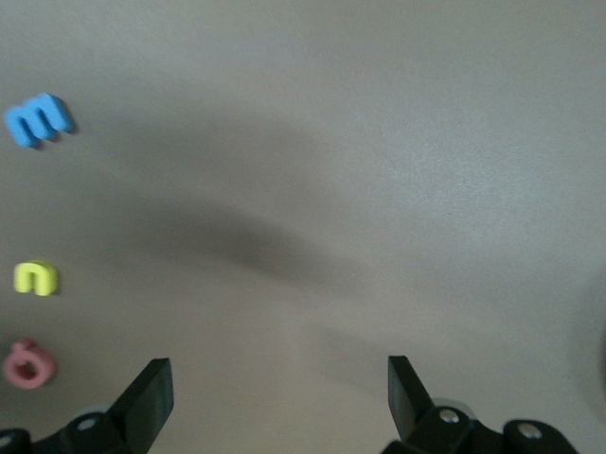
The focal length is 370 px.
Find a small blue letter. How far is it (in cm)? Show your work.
Position in the image: (43, 115)
Edges: (28, 99), (46, 138)
Apparent size = √((46 - 28)² + (138 - 99)²) = 43 px
Real size ≈ 2.7 cm
Distance from the camera = focal length × real size / apparent size = 370 × 2.7 / 43 = 23.2 cm
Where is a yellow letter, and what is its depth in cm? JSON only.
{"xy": [36, 274], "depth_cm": 26.1}
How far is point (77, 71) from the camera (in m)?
0.238
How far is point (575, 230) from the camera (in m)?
0.251
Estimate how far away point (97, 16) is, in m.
0.231
